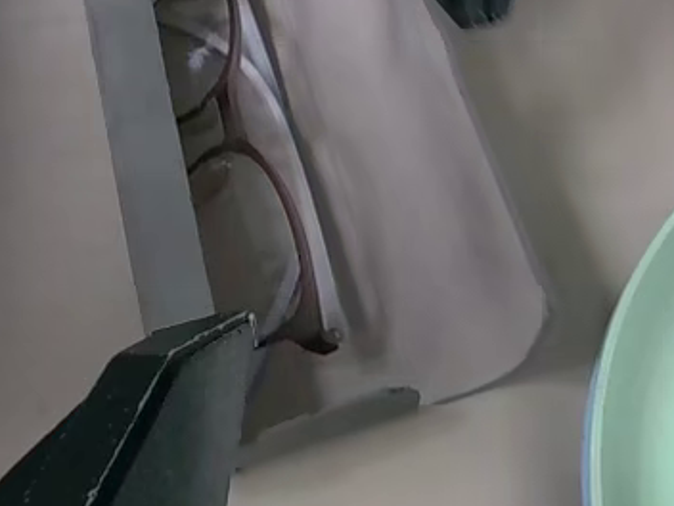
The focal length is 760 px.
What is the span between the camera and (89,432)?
6.8 cm

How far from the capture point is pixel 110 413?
0.07 meters

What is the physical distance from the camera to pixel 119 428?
6.8cm

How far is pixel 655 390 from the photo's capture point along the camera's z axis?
5.94 inches

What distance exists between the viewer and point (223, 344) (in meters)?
0.09
